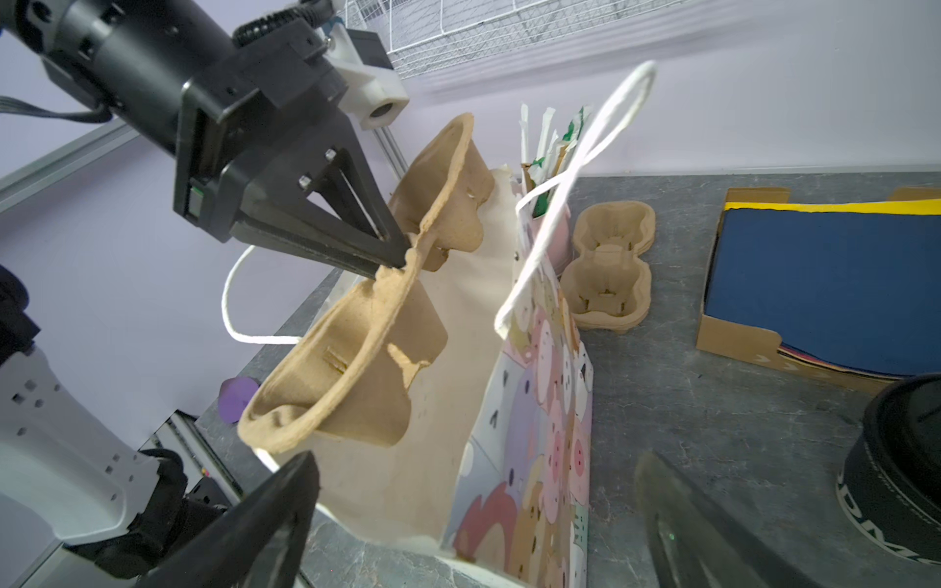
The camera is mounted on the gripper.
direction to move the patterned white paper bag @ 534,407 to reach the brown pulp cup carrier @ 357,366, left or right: left
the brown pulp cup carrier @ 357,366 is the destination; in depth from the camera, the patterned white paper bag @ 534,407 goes closer
